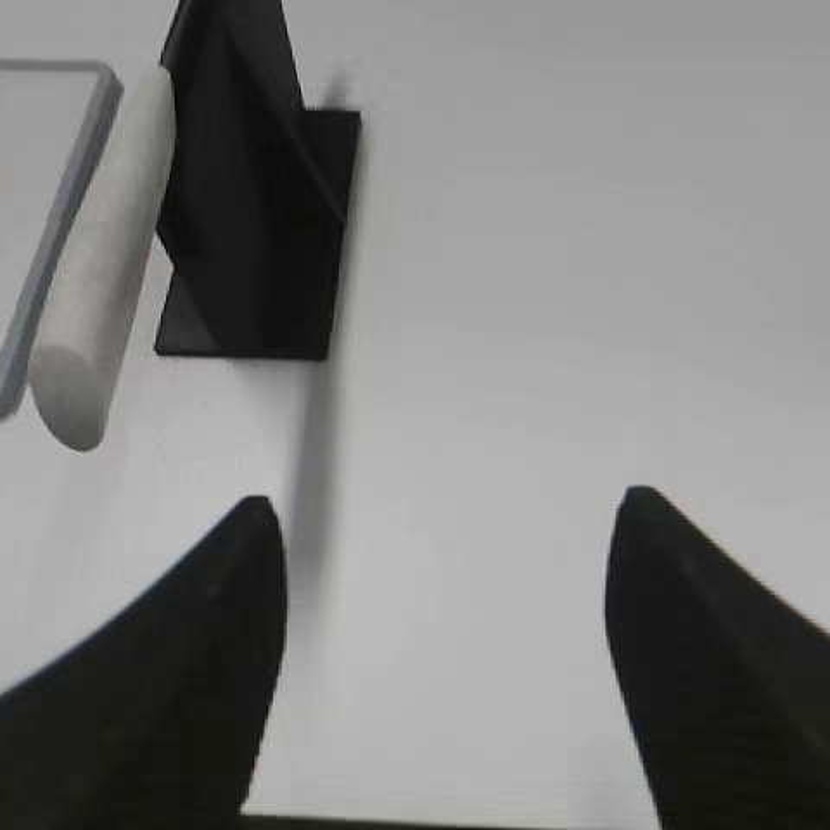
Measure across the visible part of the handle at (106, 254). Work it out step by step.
True size ≈ 2.2 cm
Opposite edges: (66, 244), (146, 265)
Size in the image = sqrt((146 - 66)^2 + (265 - 244)^2) = 83 px
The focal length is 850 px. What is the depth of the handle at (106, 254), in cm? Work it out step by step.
Distance = focal length * true size / size in the image = 850 * 2.2 / 83 = 22.5 cm
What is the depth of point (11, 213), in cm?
42.4
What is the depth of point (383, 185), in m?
0.438
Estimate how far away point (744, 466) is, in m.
0.362
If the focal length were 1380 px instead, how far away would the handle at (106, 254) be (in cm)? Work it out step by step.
Distance = focal length * true size / size in the image = 1380 * 2.2 / 83 = 36.6 cm
